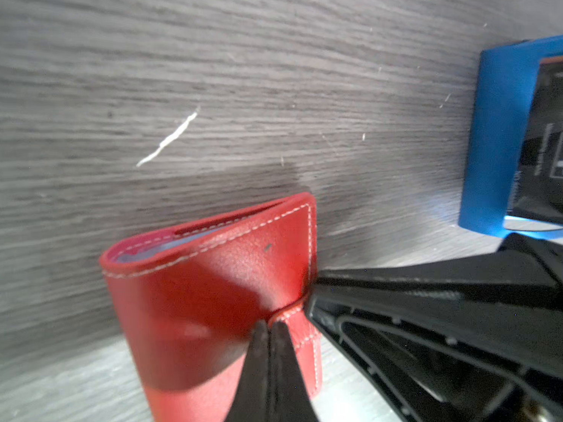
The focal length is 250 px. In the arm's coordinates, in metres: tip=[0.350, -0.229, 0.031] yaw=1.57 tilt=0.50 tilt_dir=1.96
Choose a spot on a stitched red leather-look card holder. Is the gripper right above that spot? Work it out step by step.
Stitched red leather-look card holder: at (209, 275)
Spot straight below the gripper: (241, 310)
Error right in the picture ≈ -0.019 m
Error up in the picture ≈ 0.034 m
Picture right, in the arm's axes = (cos(yaw), sin(yaw)) = (cos(1.57), sin(1.57)) = (0.001, 1.000)
Picture up, in the arm's axes = (-sin(yaw), cos(yaw)) = (-1.000, 0.001)
Move = error right × picture right + error up × picture up = -0.019 × (0.001, 1.000) + 0.034 × (-1.000, 0.001) = (-0.034, -0.019) m
Target = tip + move = (0.350, -0.229) + (-0.034, -0.019) = (0.316, -0.248) m
Distance to move = √((-0.034)² + (-0.019)²) = 0.039 m
Lined up (within 0.02 m)? 0.039 ≥ 0.02, so no
